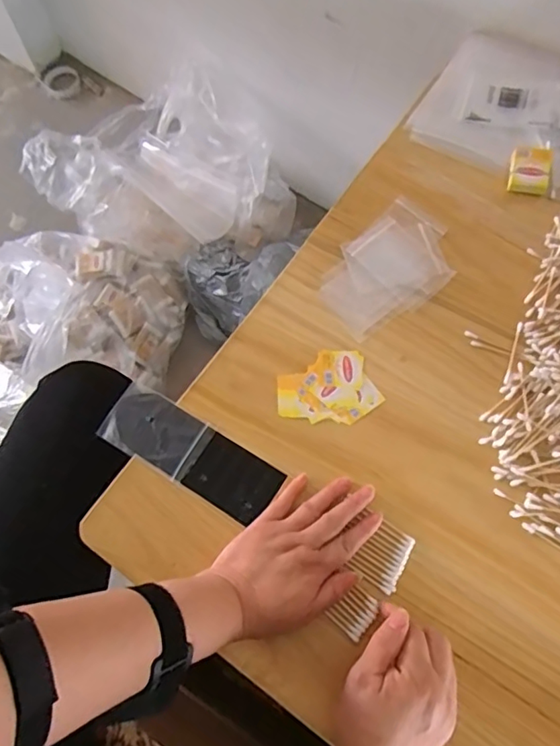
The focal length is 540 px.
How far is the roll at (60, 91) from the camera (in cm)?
137.4
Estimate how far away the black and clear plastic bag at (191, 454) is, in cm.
52.8
